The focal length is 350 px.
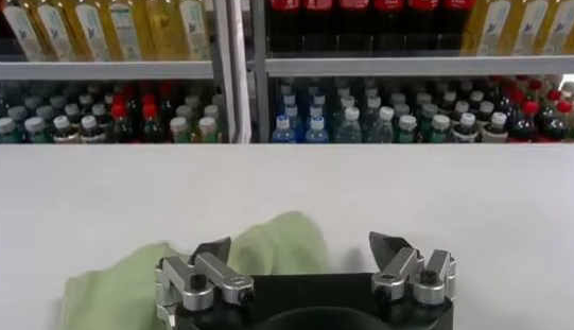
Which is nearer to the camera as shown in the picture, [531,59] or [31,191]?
[31,191]

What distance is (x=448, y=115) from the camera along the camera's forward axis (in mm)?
888

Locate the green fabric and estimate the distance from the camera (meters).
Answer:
(108, 298), 0.192 meters

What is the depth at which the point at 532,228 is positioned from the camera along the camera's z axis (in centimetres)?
23.3

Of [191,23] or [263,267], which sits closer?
[263,267]

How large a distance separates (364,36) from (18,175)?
65.7cm

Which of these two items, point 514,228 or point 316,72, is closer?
point 514,228

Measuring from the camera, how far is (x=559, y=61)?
0.723m

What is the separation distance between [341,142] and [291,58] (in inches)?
9.39

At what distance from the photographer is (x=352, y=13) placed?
2.343ft

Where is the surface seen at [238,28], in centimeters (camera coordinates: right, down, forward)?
(-8.5, -23.9, 61.8)

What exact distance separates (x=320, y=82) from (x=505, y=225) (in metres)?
0.799

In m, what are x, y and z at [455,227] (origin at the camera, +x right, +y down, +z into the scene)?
(0.114, 0.042, 0.235)

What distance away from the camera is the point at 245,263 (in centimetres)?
21.3

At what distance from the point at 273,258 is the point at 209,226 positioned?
0.052 meters

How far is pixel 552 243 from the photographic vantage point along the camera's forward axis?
0.729ft

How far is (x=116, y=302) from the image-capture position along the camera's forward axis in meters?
0.190

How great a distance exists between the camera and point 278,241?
0.225m
